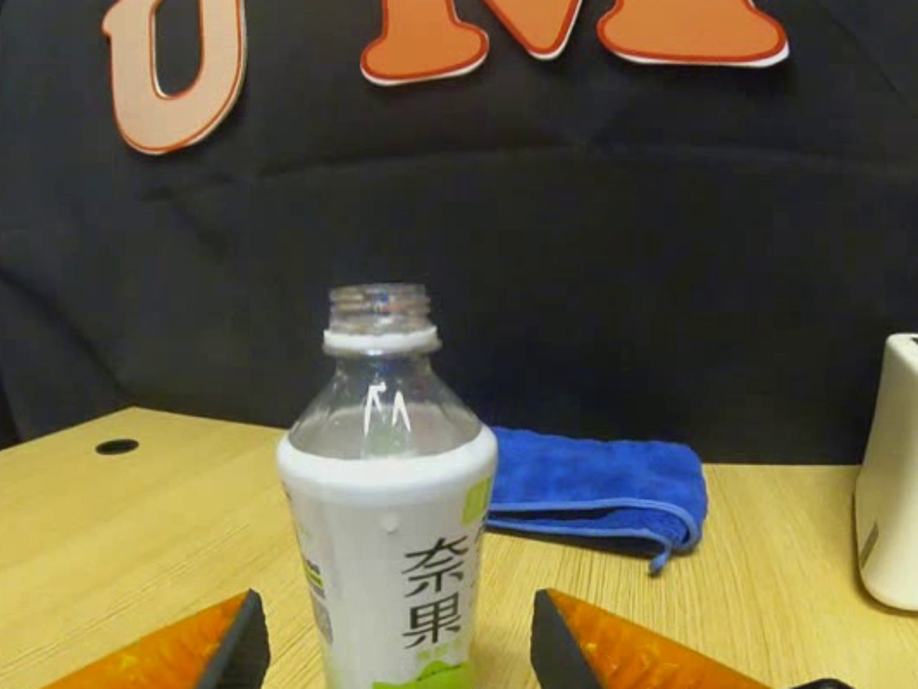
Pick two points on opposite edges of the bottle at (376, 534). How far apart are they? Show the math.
Physical size: about 4.5 cm
Endpoints: (294, 528), (482, 542)
Apparent size = sqrt((482 - 294)^2 + (542 - 528)^2) = 189 px
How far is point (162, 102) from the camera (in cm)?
52.9
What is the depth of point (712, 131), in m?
0.314
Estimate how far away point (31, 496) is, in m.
0.432
